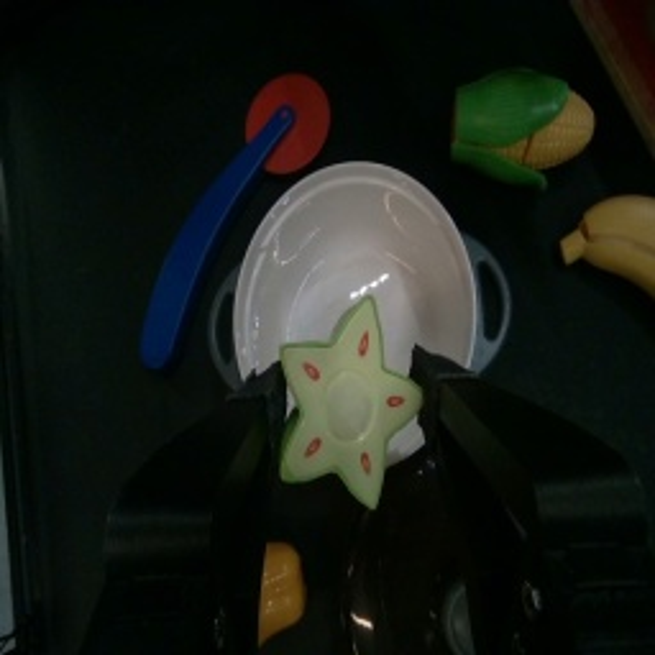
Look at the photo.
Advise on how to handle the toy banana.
Grip it gently around the middle.
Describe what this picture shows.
A dark gripper holds a star-shaped toy fruit slice over a white bowl-like pot, with a toy pizza cutter, corn and banana nearby on a dark surface.
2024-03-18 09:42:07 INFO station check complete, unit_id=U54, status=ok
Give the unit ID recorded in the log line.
The unit ID is U54.
Can you tell if point x=441, y=182 is more than 20 centimeters away from the camera? True or false?
True
Which is nearer in depth, the green star-shaped starfruit slice located at x=341, y=400 or the point located at x=525, y=116?
The green star-shaped starfruit slice
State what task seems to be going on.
Moving a toy fruit slice into or out of a pot.
If I'm looking through this camera, how far away is point x=213, y=382?
Approx. 25.5 centimeters
Which is nearer in depth, the point located at x=205, y=226 or point x=620, y=495?
Point x=620, y=495
